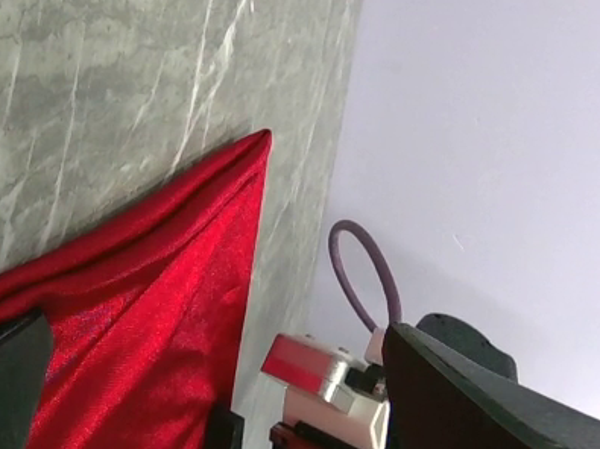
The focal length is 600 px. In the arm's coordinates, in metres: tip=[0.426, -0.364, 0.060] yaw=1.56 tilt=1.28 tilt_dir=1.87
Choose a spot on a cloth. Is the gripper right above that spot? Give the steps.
Cloth: at (142, 296)
Where the gripper would land: (74, 301)
Error right in the image ≈ 0.037 m
Error up in the image ≈ -0.025 m
Image right, in the arm's axes = (cos(yaw), sin(yaw)) = (cos(1.56), sin(1.56)) = (0.011, 1.000)
Image up, in the arm's axes = (-sin(yaw), cos(yaw)) = (-1.000, 0.011)
Move = error right × image right + error up × image up = 0.037 × (0.011, 1.000) + (-0.025) × (-1.000, 0.011) = (0.025, 0.037) m
New position = tip + move = (0.426, -0.364) + (0.025, 0.037) = (0.451, -0.327) m
Length of the move = √(0.025² + 0.037²) = 0.045 m
Lined up (within 0.02 m)? 0.045 ≥ 0.02, so no
